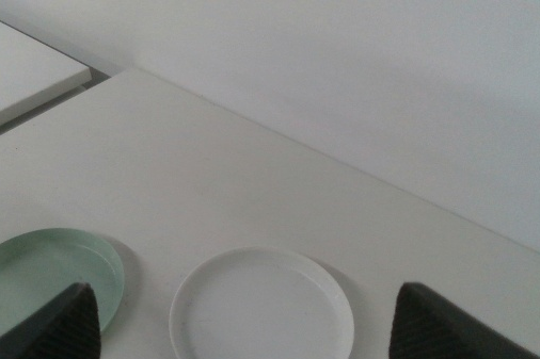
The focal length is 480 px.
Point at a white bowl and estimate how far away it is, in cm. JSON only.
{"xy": [260, 319], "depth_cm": 52.1}
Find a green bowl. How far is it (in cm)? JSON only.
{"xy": [34, 288], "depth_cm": 55.6}
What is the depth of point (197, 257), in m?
0.582
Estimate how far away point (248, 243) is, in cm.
59.6
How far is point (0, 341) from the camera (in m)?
0.087
